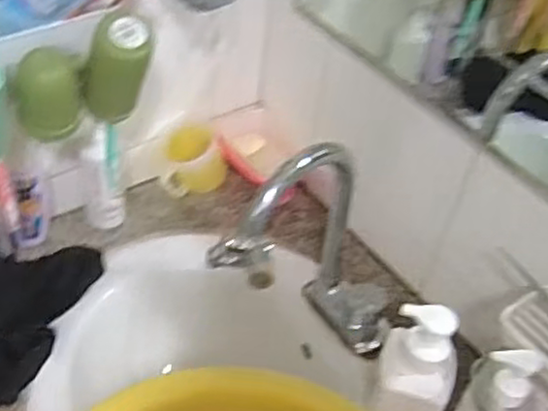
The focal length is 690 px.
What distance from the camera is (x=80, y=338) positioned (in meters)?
0.83

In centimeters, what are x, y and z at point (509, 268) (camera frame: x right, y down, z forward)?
(25.6, 7.0, 78.4)

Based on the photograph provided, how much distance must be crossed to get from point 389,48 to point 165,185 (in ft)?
1.54

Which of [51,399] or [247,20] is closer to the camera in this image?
[51,399]

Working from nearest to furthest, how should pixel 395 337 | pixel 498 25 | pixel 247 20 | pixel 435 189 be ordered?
pixel 395 337 < pixel 435 189 < pixel 247 20 < pixel 498 25

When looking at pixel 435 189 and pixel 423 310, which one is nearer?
pixel 423 310

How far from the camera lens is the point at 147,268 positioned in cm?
93.5

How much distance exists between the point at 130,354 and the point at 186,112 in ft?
1.18

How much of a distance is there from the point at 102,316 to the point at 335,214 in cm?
32.7

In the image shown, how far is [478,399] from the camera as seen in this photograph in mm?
697

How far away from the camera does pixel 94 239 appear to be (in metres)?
0.98

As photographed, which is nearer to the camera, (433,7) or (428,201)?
(428,201)

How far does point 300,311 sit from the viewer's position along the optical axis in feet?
2.98

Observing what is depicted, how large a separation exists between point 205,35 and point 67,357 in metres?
0.47

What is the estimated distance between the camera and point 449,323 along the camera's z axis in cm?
68.7

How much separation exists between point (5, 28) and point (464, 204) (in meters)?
0.54

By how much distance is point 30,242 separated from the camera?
934 mm

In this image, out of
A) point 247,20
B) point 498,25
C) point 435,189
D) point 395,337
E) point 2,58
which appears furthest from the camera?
point 498,25

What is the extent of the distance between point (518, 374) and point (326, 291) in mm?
287

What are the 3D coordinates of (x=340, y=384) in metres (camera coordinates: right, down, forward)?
(0.083, 0.228, 0.878)

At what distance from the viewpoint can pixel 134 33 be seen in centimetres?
68.1

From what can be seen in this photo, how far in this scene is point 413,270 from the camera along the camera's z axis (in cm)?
94.6

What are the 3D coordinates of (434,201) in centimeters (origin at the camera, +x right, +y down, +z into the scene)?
(19.5, -0.4, 87.5)
